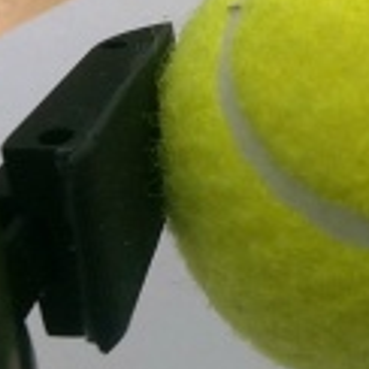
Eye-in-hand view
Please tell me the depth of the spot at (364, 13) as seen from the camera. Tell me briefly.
3.0in or so.
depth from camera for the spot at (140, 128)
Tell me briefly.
Depth: 3.8in.
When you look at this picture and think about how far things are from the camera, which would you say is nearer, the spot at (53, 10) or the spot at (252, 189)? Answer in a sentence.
The nearer one is the spot at (252, 189).
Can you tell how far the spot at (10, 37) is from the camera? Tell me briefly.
Around 17.0in.
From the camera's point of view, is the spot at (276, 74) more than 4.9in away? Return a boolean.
False
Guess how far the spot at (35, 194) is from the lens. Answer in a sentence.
The depth is 3.3in.
